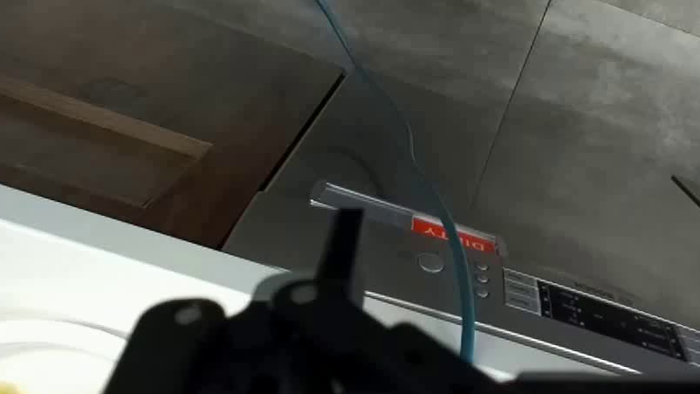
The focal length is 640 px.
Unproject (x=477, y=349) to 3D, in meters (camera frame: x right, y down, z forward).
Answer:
(0.083, 0.098, 0.411)

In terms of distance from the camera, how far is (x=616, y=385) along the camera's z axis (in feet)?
0.31

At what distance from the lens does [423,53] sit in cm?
115.0

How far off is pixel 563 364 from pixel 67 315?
31.7 centimetres

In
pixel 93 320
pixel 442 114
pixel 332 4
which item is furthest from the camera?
pixel 332 4

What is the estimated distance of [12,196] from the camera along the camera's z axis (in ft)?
1.37

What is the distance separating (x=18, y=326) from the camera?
16.28 inches

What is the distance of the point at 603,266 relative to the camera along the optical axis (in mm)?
651

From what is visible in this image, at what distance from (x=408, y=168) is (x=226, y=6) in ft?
2.02

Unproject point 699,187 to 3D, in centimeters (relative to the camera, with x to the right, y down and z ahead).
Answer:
(66.0, -1.7, 115.1)

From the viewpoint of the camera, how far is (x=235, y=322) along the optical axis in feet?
0.39

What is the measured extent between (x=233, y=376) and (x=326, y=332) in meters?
0.02

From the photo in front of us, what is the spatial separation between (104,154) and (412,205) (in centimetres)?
27.3

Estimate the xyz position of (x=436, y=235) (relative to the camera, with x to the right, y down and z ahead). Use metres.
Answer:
(0.074, 0.032, 0.538)

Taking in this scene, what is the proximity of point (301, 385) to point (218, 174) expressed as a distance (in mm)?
486

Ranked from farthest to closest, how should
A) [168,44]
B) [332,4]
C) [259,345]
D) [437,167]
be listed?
[332,4], [168,44], [437,167], [259,345]

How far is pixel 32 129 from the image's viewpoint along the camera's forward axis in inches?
23.18

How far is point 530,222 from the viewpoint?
71.9 cm

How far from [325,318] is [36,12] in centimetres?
90.8

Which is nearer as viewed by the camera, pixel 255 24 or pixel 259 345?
pixel 259 345

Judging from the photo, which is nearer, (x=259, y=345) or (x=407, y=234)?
(x=259, y=345)

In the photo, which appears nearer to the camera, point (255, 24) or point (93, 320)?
point (93, 320)

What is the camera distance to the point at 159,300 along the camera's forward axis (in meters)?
0.41
